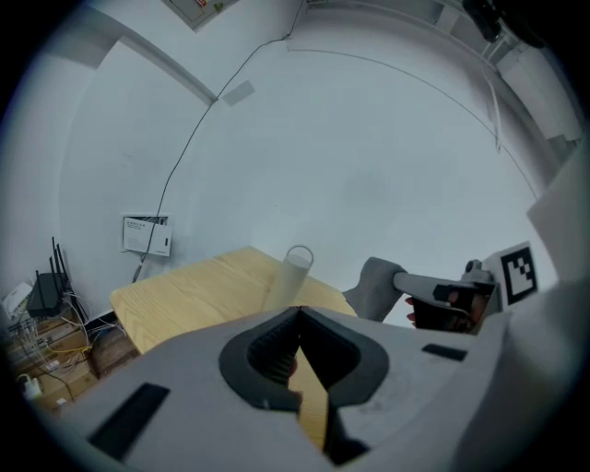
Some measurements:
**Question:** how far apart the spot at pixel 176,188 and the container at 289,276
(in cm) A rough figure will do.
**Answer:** 94cm.

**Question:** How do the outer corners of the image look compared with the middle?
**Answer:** The corners are black, while the middle is much brighter.

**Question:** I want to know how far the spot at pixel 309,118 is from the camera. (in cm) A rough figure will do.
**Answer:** 59cm.

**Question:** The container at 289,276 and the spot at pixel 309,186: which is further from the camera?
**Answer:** The spot at pixel 309,186.

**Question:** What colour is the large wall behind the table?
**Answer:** White or pale grey

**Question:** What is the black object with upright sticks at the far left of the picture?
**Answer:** It looks like a router with several antennas.

